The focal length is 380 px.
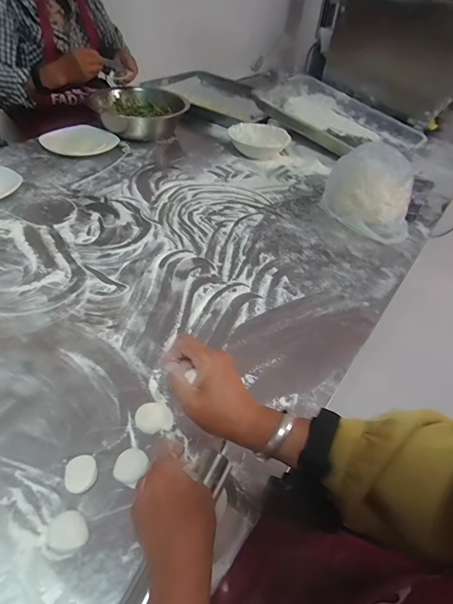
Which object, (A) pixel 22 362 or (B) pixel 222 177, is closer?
(A) pixel 22 362

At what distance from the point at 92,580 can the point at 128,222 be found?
613 mm

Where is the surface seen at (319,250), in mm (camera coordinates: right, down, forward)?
(190, -106, 776)

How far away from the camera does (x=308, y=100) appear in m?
1.313

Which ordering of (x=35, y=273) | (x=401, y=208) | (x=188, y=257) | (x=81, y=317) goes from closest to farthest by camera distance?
(x=81, y=317)
(x=35, y=273)
(x=188, y=257)
(x=401, y=208)

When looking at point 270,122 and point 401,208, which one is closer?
point 401,208

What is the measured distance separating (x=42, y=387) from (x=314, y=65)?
6.236 feet

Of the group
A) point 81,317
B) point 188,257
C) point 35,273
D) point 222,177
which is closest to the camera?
point 81,317

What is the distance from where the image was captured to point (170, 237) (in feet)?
2.488

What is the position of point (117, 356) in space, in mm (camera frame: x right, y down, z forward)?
(-154, 76, 533)

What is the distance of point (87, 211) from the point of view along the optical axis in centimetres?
80.5

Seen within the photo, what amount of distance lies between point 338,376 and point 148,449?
280 millimetres

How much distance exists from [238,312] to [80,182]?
1.777 ft

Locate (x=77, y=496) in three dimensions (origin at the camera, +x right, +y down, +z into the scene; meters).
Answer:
(-0.155, 0.203, 0.393)

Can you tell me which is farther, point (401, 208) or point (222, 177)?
point (222, 177)

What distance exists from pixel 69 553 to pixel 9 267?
0.472 meters

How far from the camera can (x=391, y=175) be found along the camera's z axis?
0.879 metres

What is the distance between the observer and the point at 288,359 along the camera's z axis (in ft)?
1.843

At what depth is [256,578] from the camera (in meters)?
0.417

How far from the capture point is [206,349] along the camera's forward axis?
37.6 centimetres

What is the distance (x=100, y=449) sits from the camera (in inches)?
17.09

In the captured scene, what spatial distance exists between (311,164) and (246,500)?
95.3 centimetres

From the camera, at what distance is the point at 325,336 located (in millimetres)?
603
